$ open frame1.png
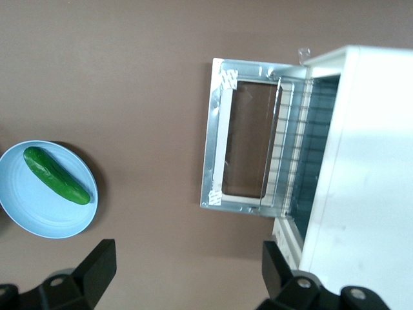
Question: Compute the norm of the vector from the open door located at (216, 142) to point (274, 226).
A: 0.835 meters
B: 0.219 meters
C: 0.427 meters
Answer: B

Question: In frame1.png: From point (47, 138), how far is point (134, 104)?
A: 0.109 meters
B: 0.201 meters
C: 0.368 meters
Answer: B

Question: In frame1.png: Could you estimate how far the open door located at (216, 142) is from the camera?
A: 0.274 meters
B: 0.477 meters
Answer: B

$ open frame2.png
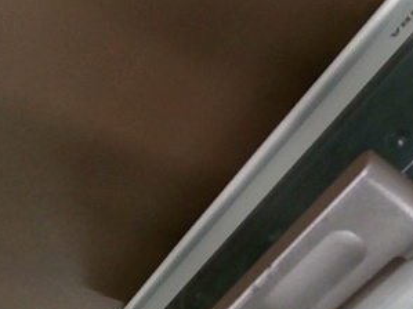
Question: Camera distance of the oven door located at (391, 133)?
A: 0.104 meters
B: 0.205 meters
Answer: B

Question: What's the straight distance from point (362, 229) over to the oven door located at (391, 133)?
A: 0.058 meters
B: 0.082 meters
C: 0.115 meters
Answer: B

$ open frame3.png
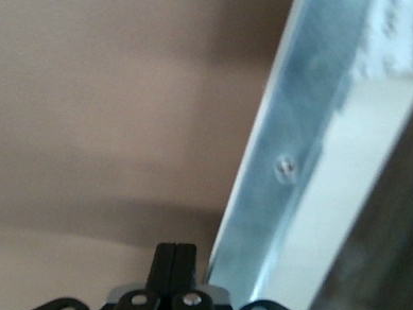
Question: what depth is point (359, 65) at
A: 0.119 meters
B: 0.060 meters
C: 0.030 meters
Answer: A

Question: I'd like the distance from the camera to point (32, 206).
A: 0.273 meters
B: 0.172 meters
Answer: B

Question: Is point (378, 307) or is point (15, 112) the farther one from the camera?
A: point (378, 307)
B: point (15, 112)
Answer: A

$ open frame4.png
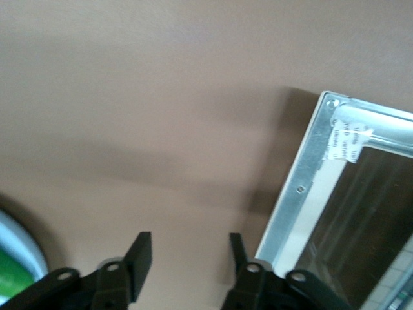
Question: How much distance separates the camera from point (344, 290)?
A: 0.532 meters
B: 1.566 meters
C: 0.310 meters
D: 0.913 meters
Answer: C

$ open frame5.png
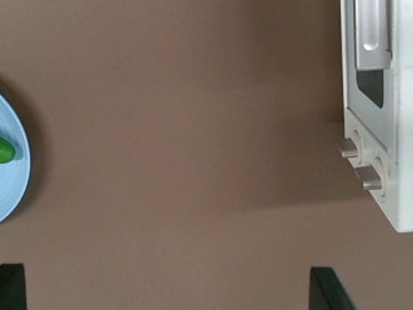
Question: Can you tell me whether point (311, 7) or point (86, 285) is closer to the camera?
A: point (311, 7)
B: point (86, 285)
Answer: A

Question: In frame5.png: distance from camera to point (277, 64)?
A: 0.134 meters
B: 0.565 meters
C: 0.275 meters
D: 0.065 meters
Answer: B

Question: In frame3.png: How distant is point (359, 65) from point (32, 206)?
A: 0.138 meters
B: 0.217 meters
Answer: A

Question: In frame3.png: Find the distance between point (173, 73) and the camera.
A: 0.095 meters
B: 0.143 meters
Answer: B

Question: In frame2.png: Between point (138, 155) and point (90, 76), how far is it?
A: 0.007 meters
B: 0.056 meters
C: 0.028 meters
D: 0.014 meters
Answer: B

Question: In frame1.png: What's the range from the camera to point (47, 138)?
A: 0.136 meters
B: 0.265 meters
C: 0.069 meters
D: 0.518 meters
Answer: D

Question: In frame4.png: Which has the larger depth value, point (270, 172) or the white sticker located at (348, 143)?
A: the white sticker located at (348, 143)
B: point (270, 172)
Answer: B

